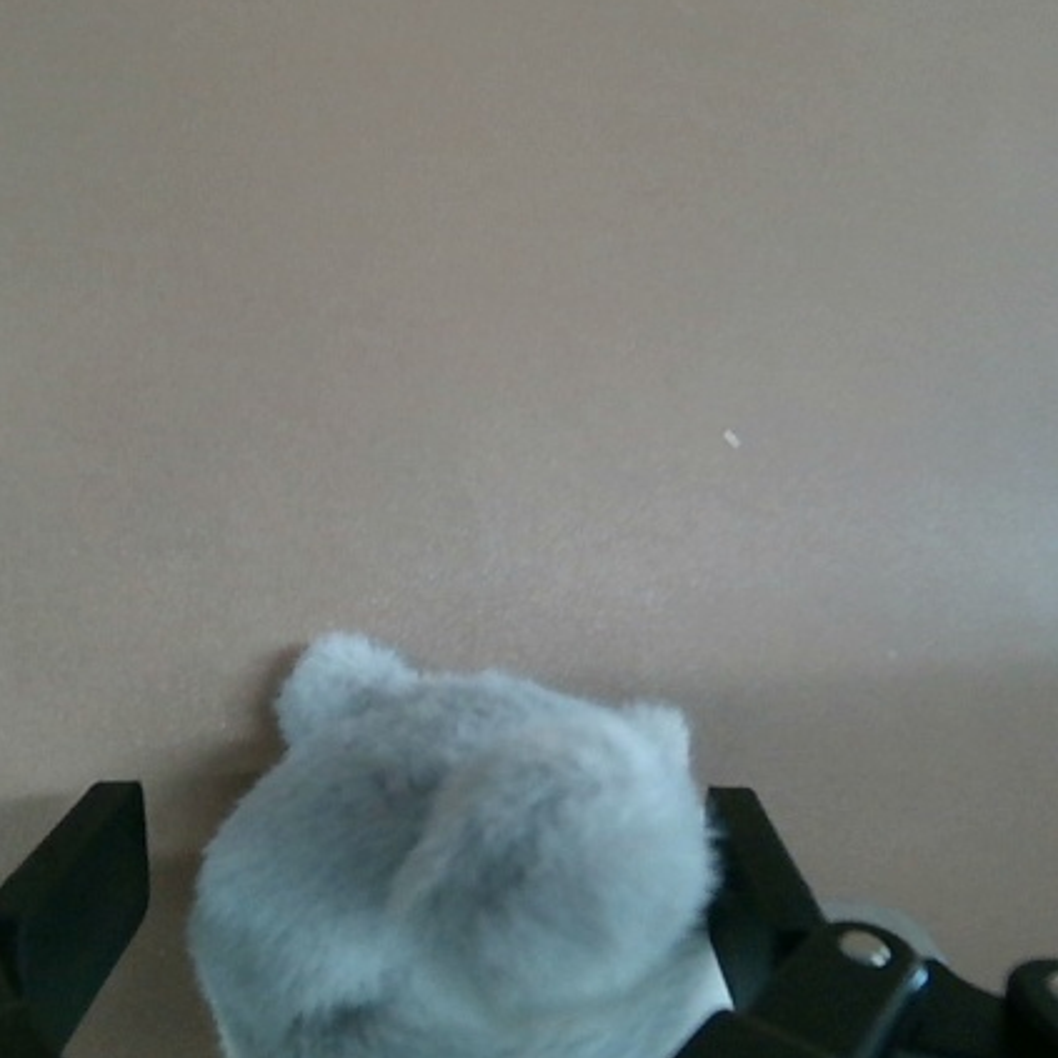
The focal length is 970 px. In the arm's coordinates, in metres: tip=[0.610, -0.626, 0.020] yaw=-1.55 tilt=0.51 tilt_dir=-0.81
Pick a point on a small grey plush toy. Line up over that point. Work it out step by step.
Small grey plush toy: pixel (463, 879)
Where the gripper would land: (424, 844)
Offset right in the image ≈ -0.012 m (measured parallel to the ground, though from here the point appears right of the landing spot)
Offset up in the image ≈ 0.001 m
Image right, in the arm's axes = (cos(yaw), sin(yaw)) = (cos(-1.55), sin(-1.55)) = (0.021, -1.000)
Image up, in the arm's axes = (-sin(yaw), cos(yaw)) = (1.000, 0.021)
Move = offset right × image right + offset up × image up = -0.012 × (0.021, -1.000) + 0.001 × (1.000, 0.021) = (0.001, 0.012) m
Target = tip + move = (0.610, -0.626) + (0.001, 0.012) = (0.611, -0.614) m
Length of the move = √(0.001² + 0.012²) = 0.012 m
Lined up already (within 0.02 m)? 0.012 < 0.02, so yes
